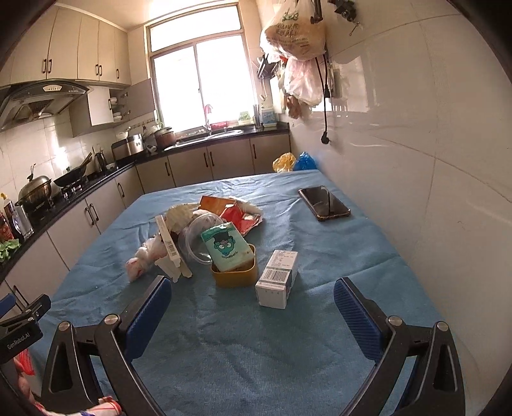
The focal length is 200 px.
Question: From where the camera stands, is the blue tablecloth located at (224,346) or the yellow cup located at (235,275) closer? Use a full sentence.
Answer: When the blue tablecloth located at (224,346) and the yellow cup located at (235,275) are compared by distance to the camera, the closer is the blue tablecloth.

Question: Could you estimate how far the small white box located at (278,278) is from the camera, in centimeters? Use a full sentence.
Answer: From the viewpoint of this photo, the small white box located at (278,278) is 22.3 cm away.

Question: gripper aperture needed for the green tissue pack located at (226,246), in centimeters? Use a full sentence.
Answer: For the green tissue pack located at (226,246), the width is 5.6 cm.

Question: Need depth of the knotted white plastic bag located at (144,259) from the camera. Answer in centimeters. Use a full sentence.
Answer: The estimated depth of the knotted white plastic bag located at (144,259) from the camera is 29.2 cm.

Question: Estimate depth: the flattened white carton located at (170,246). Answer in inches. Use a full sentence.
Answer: The distance from the camera to the flattened white carton located at (170,246) is 10.9 in.

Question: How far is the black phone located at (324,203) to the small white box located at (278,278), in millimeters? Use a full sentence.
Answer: From the black phone located at (324,203) to the small white box located at (278,278) it is 270 mm.

